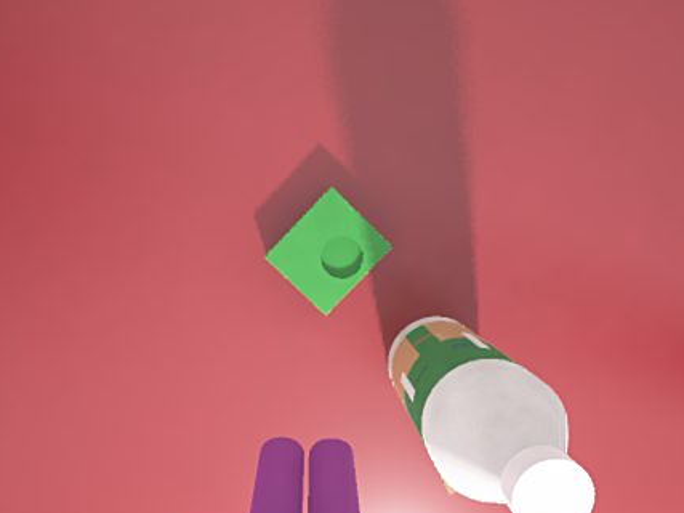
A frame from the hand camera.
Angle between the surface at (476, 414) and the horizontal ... 63°
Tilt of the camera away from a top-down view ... 6°
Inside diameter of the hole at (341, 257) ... 1.1 inches
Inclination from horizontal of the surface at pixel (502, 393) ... 63°
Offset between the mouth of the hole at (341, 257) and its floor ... 0.2 inches
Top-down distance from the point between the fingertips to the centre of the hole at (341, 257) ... 1.4 inches
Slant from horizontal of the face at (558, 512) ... 0°
